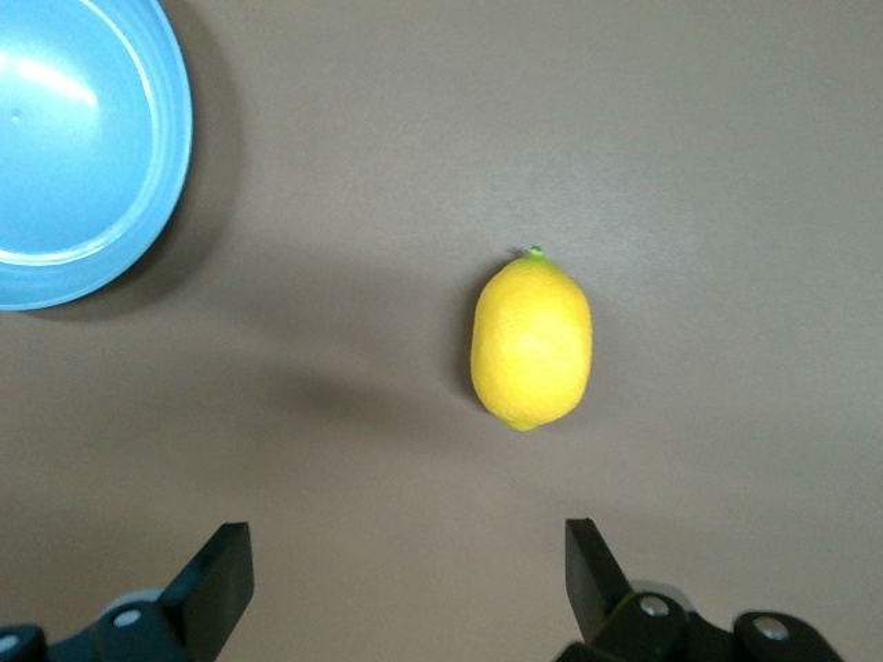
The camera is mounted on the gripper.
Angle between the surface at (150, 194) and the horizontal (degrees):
26
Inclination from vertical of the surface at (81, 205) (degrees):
86
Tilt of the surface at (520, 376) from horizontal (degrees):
17
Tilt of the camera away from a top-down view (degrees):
9
